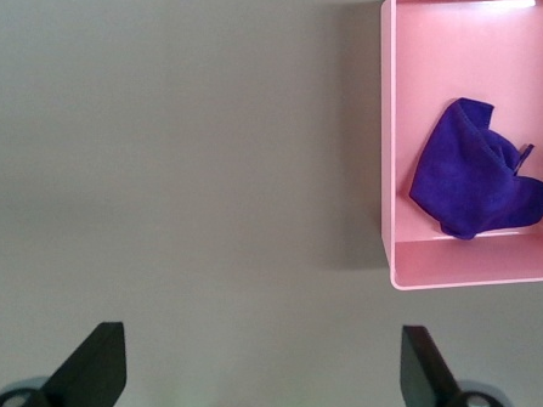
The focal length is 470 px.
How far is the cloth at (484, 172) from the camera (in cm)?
56.5
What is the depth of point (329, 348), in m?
0.66
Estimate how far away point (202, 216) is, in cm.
59.8
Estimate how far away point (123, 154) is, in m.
0.57
